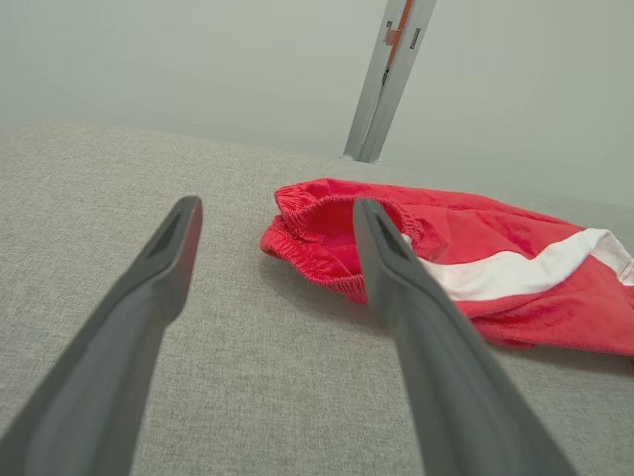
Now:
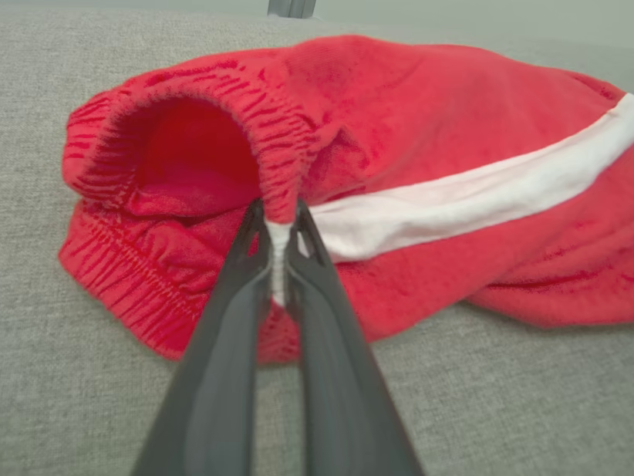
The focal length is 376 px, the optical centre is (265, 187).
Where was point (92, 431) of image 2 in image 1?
[263, 333]
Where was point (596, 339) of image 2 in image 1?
[533, 364]
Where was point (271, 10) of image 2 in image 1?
[345, 154]
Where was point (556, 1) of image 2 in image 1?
[589, 168]
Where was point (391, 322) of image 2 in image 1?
hidden
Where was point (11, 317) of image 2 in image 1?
[226, 284]
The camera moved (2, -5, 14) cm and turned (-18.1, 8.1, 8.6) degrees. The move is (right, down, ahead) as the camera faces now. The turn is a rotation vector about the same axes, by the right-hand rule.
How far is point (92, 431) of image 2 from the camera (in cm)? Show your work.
Same point in image 1: (263, 333)
Lens distortion: too large to triangulate
Estimated depth ≈ 9.8 cm
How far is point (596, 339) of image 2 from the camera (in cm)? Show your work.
Same point in image 1: (533, 364)
Lens distortion: too large to triangulate
Estimated depth ≈ 13.6 cm
